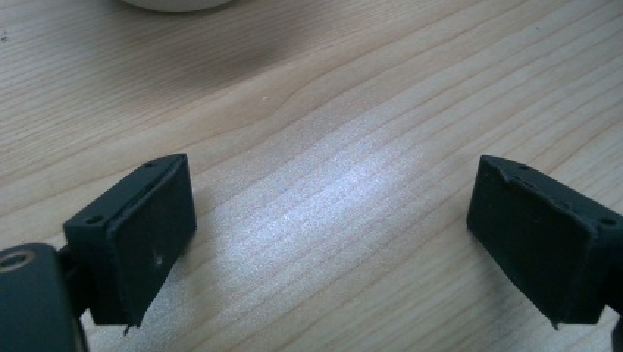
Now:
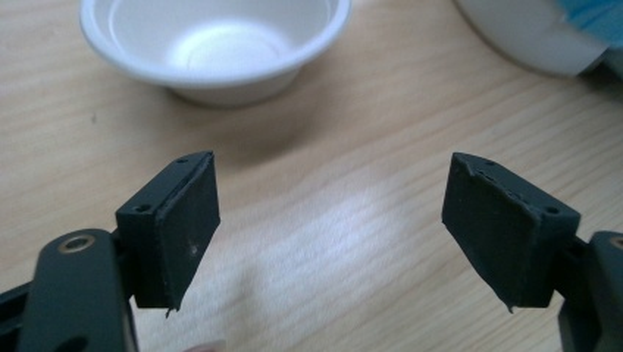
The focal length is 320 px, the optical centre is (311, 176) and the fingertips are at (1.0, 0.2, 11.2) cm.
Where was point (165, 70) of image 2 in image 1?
out of view
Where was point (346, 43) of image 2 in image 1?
out of view
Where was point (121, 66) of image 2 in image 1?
out of view
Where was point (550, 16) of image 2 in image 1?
out of view
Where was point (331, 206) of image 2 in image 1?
[326, 132]
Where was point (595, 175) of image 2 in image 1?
out of view
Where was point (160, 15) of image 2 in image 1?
out of view
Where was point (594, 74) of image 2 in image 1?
out of view
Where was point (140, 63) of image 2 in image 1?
out of view
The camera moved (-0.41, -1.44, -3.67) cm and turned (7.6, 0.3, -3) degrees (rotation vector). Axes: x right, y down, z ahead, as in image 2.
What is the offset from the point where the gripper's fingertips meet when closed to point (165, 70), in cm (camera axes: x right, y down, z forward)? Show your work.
Same point in image 1: out of view, so can't triangulate
Depth ≈ 13.1 cm
Right of the camera = (x - centre x) * depth / focal length = (165 - 311) * 13.1 / 320 = -6.0 cm
Down from the camera = (y - centre y) * depth / focal length = (70 - 176) * 13.1 / 320 = -4.3 cm
From the fingertips = (right, down, depth) - fingertips = (-6.0, -4.3, 13.1) - (1.0, 0.2, 11.2) = (-7.0, -4.5, 1.9) cm
Would the fingertips close on that exact spot? no
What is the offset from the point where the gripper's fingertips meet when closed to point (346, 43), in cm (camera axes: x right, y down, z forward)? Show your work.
Same point in image 1: out of view, so can't triangulate
Depth ≈ 21.5 cm
Right of the camera = (x - centre x) * depth / focal length = (346 - 311) * 21.5 / 320 = 2.4 cm
Down from the camera = (y - centre y) * depth / focal length = (43 - 176) * 21.5 / 320 = -8.9 cm
From the fingertips = (right, down, depth) - fingertips = (2.4, -8.9, 21.5) - (1.0, 0.2, 11.2) = (1.4, -9.1, 10.3) cm
Would the fingertips close on that exact spot? no
